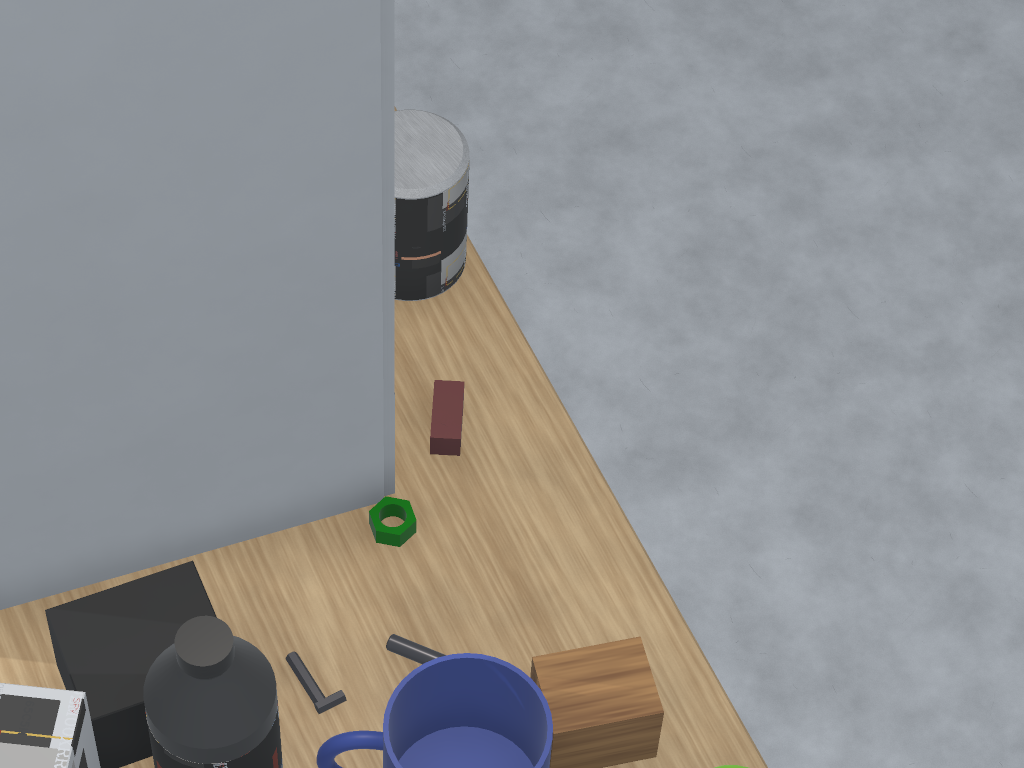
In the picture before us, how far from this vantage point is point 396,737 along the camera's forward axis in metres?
1.40

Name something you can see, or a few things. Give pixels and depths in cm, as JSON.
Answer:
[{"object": "hex key", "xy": [312, 685], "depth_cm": 145.2}, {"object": "nut", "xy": [391, 510], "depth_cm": 152.6}]

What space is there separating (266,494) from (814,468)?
91.4 cm

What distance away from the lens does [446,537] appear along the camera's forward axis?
1.52 m

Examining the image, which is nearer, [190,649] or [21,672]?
[190,649]

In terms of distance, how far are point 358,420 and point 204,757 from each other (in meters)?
0.24

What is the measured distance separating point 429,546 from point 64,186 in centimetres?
39.7

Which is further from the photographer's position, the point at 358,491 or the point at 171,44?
the point at 358,491

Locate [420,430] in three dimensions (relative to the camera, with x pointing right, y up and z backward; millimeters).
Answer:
(-57, -29, -1571)

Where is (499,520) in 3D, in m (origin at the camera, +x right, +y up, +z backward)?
(-0.008, -0.083, -1.533)

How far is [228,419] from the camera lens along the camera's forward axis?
1.41 metres

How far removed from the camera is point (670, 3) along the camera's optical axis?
2.65 m

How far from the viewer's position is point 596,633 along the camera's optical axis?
4.882ft

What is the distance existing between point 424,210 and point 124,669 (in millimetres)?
352

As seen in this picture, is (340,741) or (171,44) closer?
(171,44)

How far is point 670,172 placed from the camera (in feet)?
8.22

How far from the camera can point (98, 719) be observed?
1372 millimetres

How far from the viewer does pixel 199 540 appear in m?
1.50
